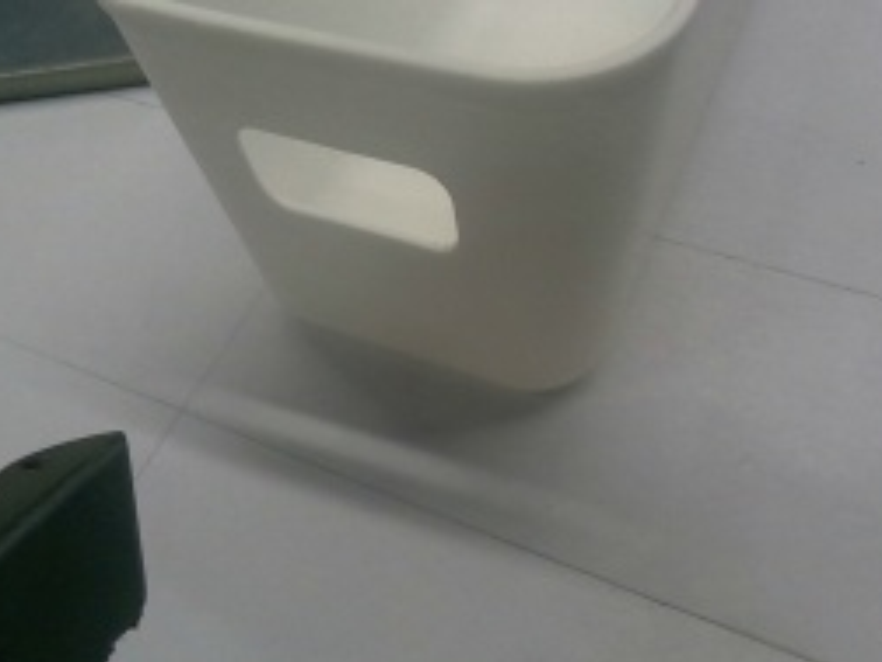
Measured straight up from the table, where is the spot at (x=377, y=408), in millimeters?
0
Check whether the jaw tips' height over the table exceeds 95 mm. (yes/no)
No.
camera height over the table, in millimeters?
163
